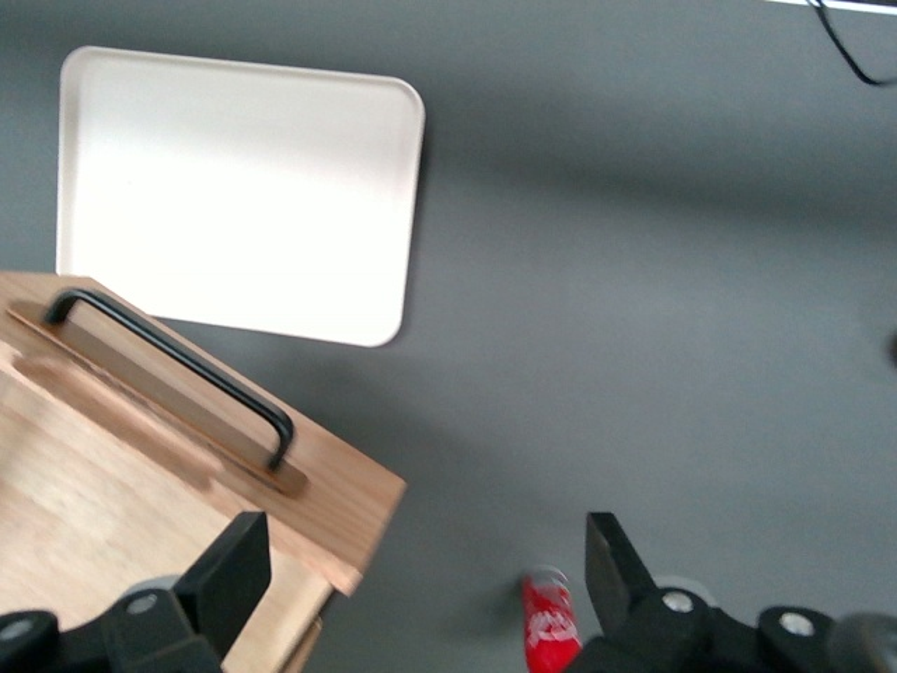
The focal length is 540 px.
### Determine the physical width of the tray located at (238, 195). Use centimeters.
27.3 centimeters.

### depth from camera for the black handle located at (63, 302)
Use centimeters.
31.6 centimeters.

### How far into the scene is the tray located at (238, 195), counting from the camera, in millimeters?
568 millimeters.

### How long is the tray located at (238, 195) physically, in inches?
15.1 inches.

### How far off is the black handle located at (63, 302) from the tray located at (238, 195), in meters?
0.283 meters.

